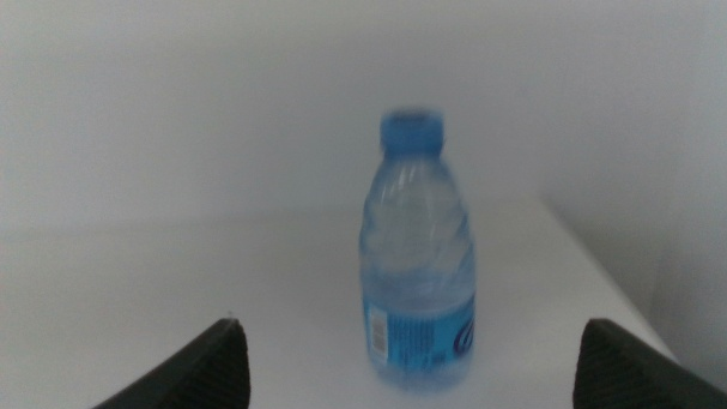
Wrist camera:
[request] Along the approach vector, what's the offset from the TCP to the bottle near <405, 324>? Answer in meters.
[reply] The bottle near <405, 324>: 0.158 m.
